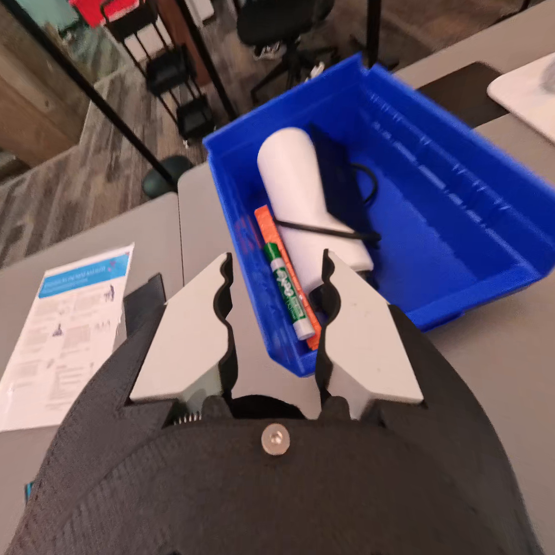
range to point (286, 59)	1.43 m
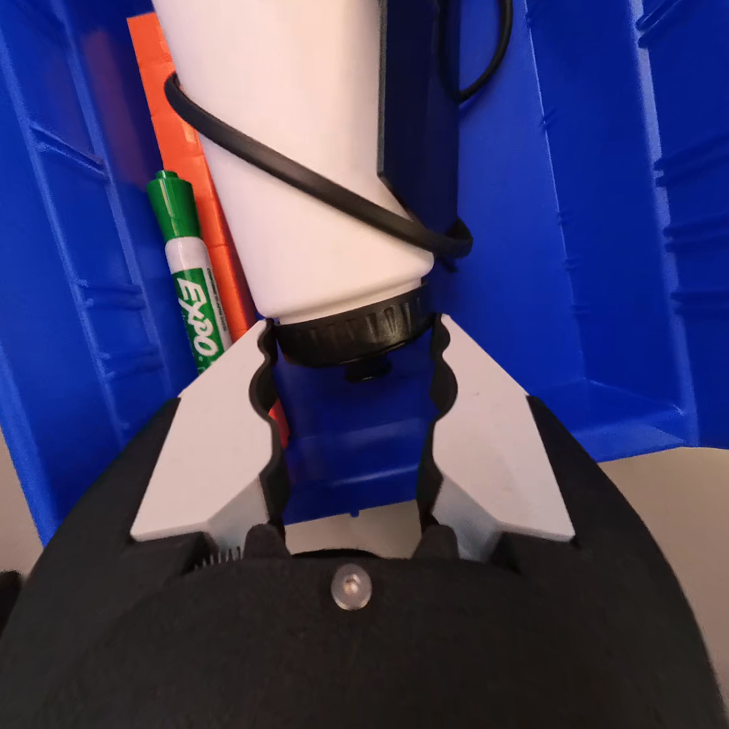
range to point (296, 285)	0.10 m
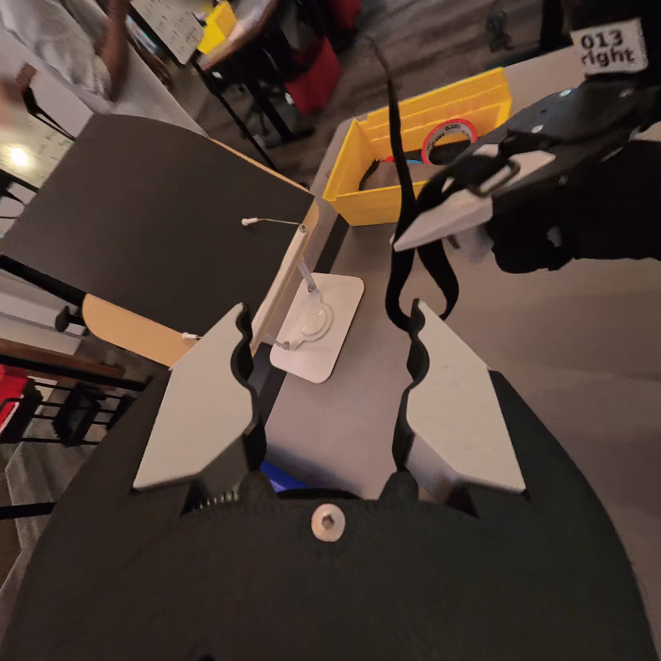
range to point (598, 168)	0.17 m
